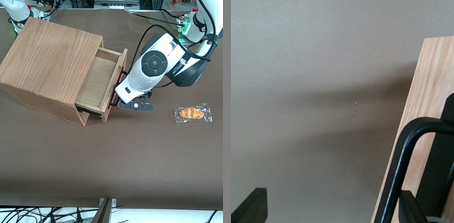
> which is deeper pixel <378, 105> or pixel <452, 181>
pixel <378, 105>
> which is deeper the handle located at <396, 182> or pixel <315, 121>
pixel <315, 121>
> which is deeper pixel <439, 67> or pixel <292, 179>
pixel <292, 179>
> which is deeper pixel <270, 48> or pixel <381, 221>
pixel <270, 48>
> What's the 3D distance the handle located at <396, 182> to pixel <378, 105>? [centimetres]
approx. 26.2 centimetres
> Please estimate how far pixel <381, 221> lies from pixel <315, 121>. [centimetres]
approx. 26.0 centimetres
